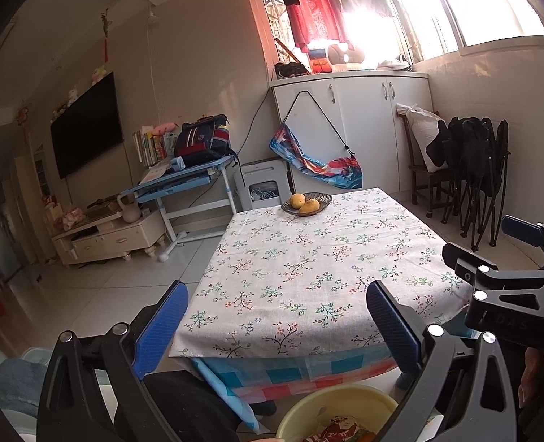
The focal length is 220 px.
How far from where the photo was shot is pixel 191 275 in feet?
4.153

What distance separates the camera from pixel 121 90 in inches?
54.07

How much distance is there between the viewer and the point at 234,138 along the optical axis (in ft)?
5.260

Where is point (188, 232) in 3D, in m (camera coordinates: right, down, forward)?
(-0.732, 0.097, 1.870)

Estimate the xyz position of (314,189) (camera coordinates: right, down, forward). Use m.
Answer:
(0.291, -0.217, 1.484)

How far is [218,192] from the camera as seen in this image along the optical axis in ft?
5.570

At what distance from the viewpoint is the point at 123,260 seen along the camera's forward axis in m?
1.660

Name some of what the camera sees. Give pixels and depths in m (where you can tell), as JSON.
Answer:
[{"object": "trash", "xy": [335, 437]}, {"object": "desk", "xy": [313, 260], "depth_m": 0.418}, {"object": "pale yellow basin", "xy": [306, 408], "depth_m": 0.306}]

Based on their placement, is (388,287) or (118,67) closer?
(388,287)

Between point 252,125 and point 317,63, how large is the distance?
30.41 inches

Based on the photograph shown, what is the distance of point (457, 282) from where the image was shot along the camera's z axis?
0.787ft

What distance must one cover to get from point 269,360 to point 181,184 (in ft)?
3.902

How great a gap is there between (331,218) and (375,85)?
123.5 cm

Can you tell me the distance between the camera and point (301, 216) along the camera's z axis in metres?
0.617

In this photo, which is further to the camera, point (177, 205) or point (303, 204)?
point (177, 205)

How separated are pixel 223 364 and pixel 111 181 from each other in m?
2.157

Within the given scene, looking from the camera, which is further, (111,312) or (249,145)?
(249,145)

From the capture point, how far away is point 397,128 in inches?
50.90
